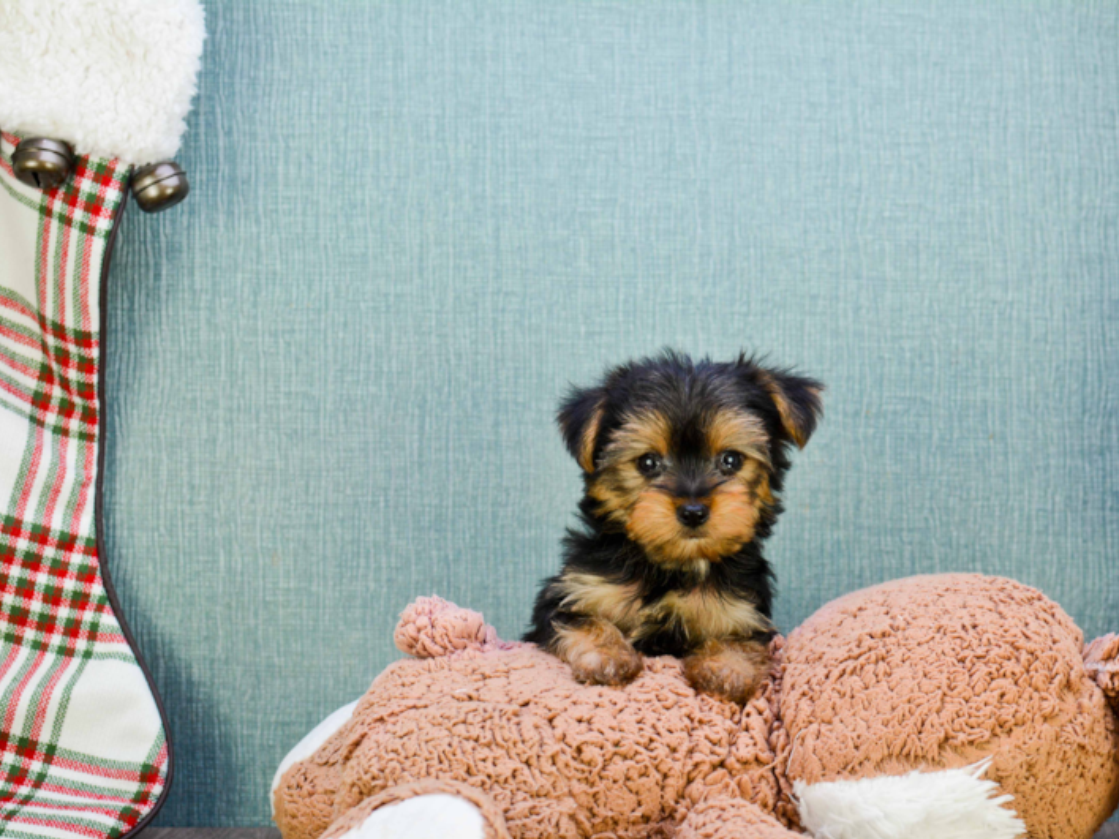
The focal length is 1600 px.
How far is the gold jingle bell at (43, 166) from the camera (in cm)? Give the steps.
Edges: (11, 163), (74, 163)
Real size ≈ 3.2 cm
Size in pixels = 74 - 11 = 63 px
Depth = focal length × real size / size in pixels = 1600 × 3.2 / 63 = 81.3 cm
